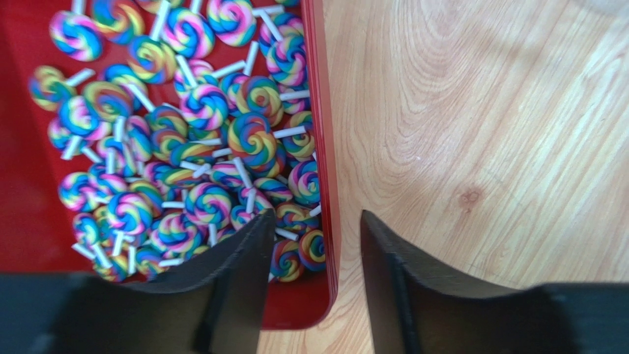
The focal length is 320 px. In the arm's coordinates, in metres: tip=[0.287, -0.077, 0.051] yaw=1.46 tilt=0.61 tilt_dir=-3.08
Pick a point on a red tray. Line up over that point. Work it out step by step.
Red tray: pixel (36, 236)
Where the gripper would land: (325, 196)
Offset right in the image ~ -0.181 m
Offset up in the image ~ -0.030 m
Image right, in the arm's axes = (cos(yaw), sin(yaw)) = (cos(1.46), sin(1.46)) = (0.111, 0.994)
Image up, in the arm's axes = (-sin(yaw), cos(yaw)) = (-0.994, 0.111)
Move = offset right * image right + offset up * image up = -0.181 * (0.111, 0.994) + (-0.030) * (-0.994, 0.111) = (0.010, -0.183) m
Target = tip + move = (0.287, -0.077) + (0.010, -0.183) = (0.297, -0.260) m
Length of the move = sqrt(0.010**2 + (-0.183)**2) = 0.183 m
Lined up already (within 0.02 m)? 0.183 >= 0.02, so no
